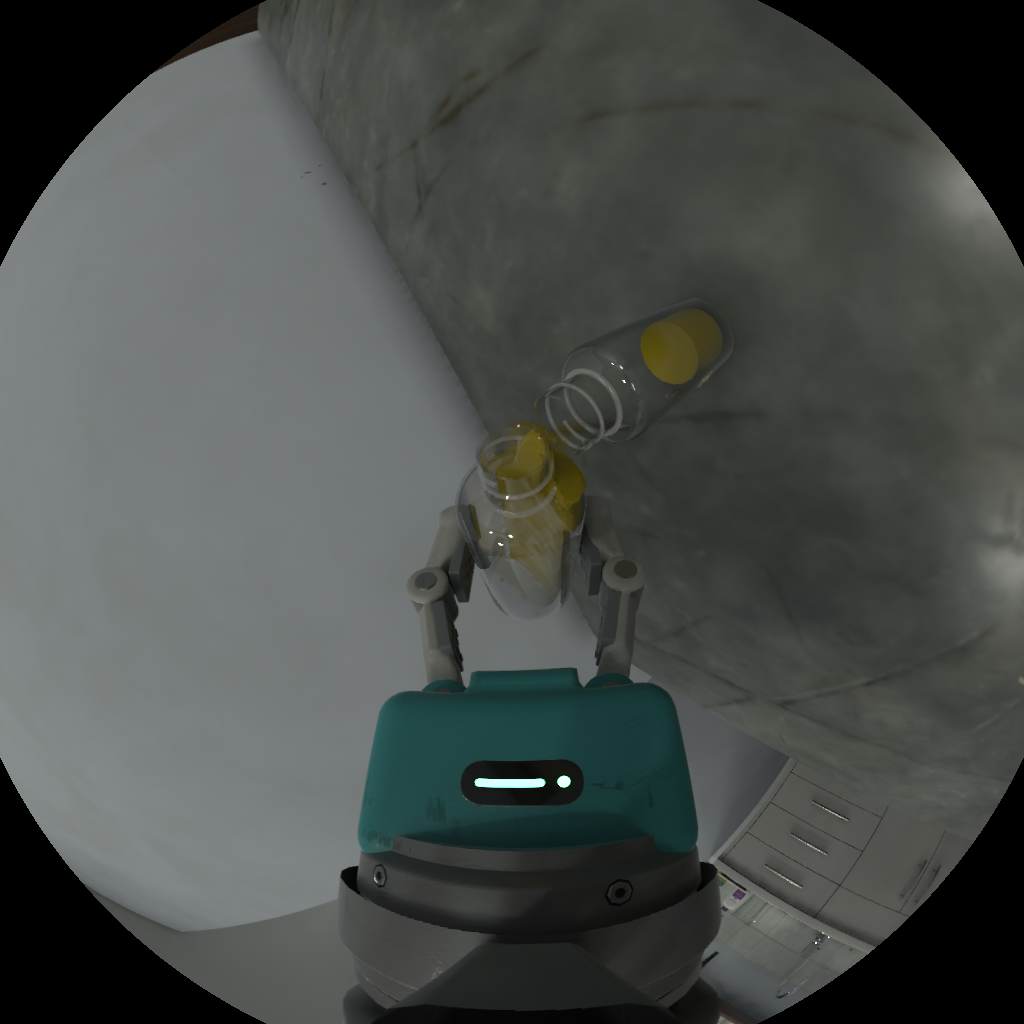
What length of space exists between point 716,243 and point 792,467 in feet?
0.307

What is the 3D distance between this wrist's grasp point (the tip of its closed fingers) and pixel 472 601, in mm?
287

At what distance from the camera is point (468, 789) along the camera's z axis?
1.59 inches

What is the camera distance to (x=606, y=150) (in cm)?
7.6

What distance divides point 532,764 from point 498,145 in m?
0.230

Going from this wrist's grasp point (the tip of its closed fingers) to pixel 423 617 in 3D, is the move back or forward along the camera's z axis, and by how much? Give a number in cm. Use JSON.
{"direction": "back", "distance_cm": 3.2}

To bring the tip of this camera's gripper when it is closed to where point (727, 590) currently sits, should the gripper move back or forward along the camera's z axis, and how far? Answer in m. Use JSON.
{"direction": "forward", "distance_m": 0.068}

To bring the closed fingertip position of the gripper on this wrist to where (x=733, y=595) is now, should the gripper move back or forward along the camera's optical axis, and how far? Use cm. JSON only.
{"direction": "forward", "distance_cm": 6.5}

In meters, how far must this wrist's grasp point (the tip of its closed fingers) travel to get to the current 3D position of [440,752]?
0.082

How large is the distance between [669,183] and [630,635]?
0.150 m

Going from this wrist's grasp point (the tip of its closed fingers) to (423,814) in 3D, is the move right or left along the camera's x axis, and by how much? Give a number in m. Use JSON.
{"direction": "left", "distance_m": 0.018}

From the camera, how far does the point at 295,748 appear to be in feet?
0.972

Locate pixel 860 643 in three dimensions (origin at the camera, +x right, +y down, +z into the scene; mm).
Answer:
(189, 71, 106)

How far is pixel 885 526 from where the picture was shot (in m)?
0.078

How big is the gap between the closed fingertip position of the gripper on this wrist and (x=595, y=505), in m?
0.026

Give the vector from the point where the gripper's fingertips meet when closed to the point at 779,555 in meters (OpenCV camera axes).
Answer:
(0.133, 0.015, 0.018)

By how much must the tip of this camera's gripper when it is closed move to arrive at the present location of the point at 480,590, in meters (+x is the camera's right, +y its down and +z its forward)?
(-0.041, 0.083, 0.269)

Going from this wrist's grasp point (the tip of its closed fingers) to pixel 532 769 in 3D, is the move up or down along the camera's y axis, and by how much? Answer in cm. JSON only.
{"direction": "down", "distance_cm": 3.2}

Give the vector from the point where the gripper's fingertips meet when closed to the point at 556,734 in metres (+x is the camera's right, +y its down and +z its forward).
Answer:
(0.003, 0.029, -0.072)

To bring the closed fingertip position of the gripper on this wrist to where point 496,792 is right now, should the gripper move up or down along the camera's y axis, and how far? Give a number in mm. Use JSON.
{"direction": "down", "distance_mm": 35}
